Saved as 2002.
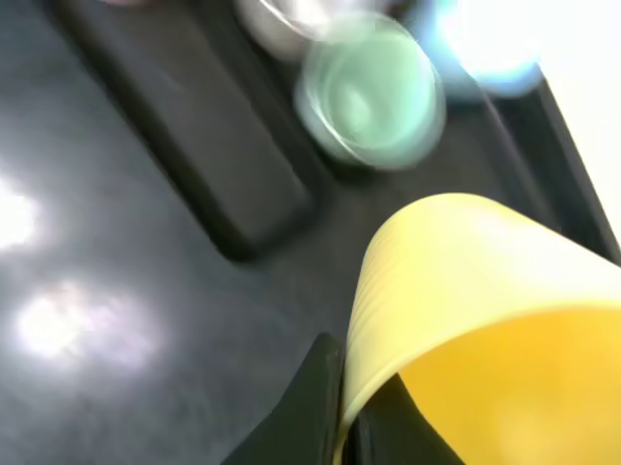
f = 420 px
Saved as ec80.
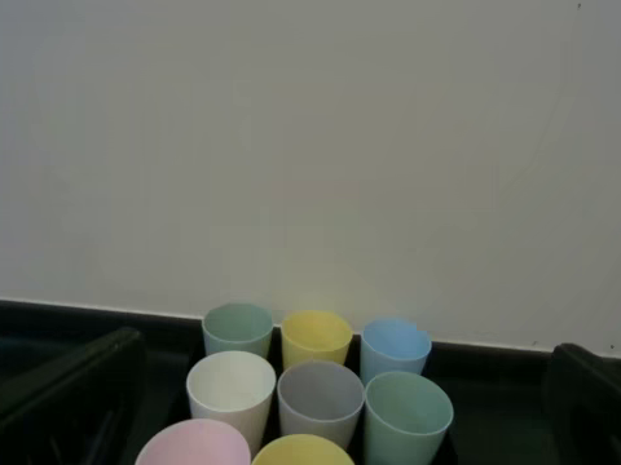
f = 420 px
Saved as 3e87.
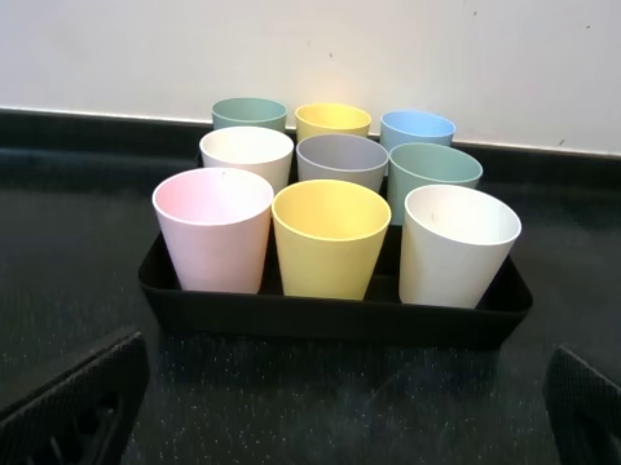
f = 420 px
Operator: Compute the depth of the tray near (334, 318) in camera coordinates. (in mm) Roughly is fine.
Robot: 271mm
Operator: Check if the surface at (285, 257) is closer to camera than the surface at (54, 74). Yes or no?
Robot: yes
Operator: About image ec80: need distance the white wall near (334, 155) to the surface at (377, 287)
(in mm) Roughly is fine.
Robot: 161mm
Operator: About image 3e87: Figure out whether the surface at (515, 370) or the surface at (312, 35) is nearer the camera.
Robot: the surface at (515, 370)
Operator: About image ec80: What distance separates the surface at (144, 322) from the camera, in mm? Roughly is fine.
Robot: 507mm
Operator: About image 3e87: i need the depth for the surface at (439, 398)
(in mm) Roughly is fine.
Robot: 254mm
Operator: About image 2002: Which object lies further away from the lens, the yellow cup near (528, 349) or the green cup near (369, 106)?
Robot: the green cup
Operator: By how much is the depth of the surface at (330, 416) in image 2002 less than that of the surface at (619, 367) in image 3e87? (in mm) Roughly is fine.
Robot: 214mm
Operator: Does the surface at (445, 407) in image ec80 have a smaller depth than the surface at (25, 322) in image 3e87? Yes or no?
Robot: no
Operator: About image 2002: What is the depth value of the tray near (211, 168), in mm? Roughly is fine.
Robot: 298mm
